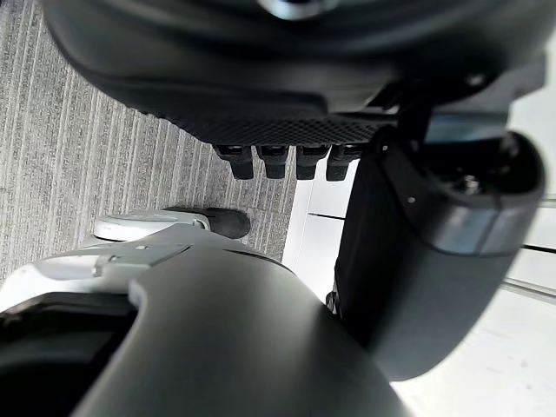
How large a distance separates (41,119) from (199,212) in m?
0.312

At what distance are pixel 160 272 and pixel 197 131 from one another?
0.150 ft

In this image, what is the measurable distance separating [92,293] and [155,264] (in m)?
0.017

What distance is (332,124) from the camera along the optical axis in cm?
7.2

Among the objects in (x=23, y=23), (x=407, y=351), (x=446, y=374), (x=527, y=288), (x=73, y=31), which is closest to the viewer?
(x=73, y=31)

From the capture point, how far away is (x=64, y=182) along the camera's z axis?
0.472 m

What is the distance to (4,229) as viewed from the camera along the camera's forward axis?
0.448m

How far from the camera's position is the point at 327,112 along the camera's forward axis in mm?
56

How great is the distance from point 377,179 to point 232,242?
9.6 centimetres

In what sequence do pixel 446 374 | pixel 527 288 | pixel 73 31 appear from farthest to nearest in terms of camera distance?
1. pixel 446 374
2. pixel 527 288
3. pixel 73 31

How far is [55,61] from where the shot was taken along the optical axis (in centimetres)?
44.7

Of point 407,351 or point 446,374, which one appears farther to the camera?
point 446,374

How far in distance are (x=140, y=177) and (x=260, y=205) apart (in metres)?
0.253

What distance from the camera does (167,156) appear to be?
1.737 feet

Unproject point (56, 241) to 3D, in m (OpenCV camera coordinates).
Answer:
(-0.438, 0.041, 0.477)

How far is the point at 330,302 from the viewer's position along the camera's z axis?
0.251ft

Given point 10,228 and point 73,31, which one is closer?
point 73,31

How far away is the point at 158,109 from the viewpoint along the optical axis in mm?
60

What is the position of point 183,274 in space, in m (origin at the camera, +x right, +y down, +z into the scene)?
(-0.031, 0.016, 0.074)

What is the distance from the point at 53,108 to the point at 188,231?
0.525 metres

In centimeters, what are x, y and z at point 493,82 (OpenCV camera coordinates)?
(3.6, -2.4, 4.6)

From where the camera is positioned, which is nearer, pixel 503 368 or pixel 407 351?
pixel 407 351

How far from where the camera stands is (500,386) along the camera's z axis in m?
0.188
